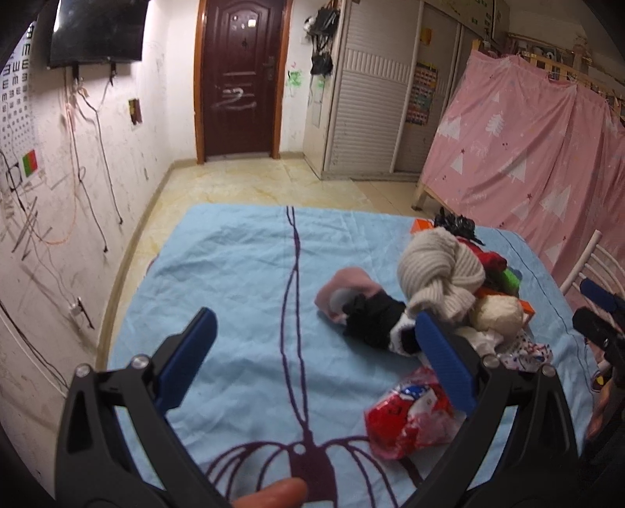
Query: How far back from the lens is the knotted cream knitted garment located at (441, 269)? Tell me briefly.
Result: About 16.6cm from the camera.
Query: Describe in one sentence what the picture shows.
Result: A gripper with blue pads reaches over a blue cloth-covered surface holding a pile of knitted and fabric items, in a room with a dark red door and a pink curtain.
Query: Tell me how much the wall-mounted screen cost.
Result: Can't tell from the photo.
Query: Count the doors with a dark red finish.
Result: One.
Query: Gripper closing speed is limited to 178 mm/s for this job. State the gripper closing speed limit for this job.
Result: The gripper closing speed limit is 178 mm/s.
